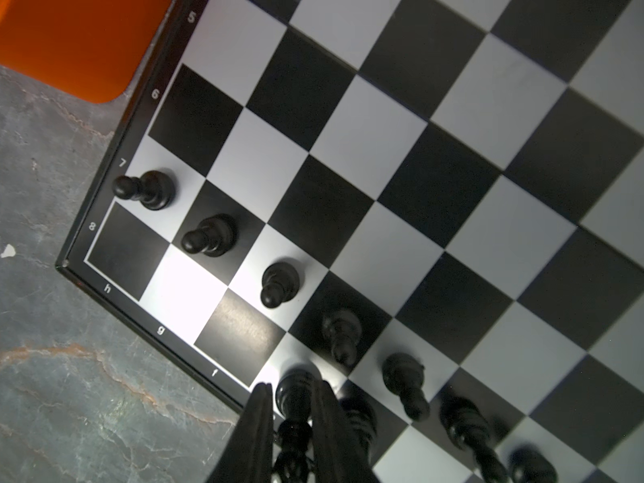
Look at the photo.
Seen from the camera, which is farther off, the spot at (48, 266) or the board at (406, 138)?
The spot at (48, 266) is further away.
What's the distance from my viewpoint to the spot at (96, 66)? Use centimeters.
Estimated at 10.1 cm.
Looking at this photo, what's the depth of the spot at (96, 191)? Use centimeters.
It's roughly 11.1 cm from the lens.
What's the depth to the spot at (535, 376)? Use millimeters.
I'd say 115 mm.
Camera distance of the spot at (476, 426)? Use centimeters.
I'd estimate 11.1 cm.
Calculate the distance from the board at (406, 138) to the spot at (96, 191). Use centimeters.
About 13.3 cm apart.
